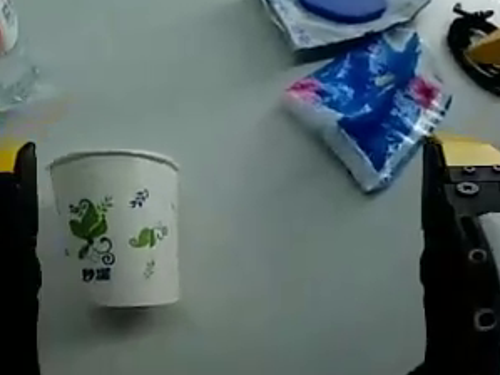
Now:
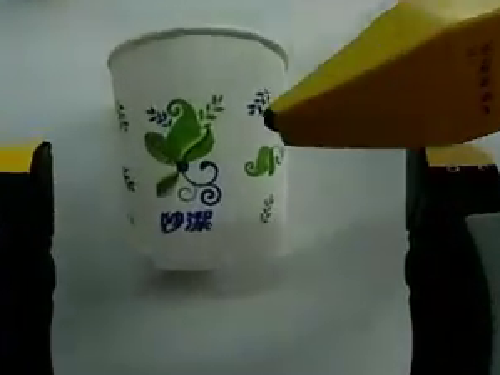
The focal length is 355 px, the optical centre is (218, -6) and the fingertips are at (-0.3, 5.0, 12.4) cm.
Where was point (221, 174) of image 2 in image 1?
[114, 246]
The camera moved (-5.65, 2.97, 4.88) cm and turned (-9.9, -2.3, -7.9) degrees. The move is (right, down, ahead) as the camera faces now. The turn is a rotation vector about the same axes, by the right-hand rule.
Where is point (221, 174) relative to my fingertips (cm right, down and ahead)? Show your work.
Match in image 1: (114, 246)
Lens distortion: too large to triangulate
Depth by eye ≈ 9.7 cm
Right of the camera ≈ 0.1 cm
Down from the camera ≈ 5.4 cm
Offset = (right, down, depth) - fingertips = (0.1, 5.4, 9.7) - (-0.3, 5.0, 12.4) = (0.4, 0.4, -2.7) cm
Between the fingers? maybe
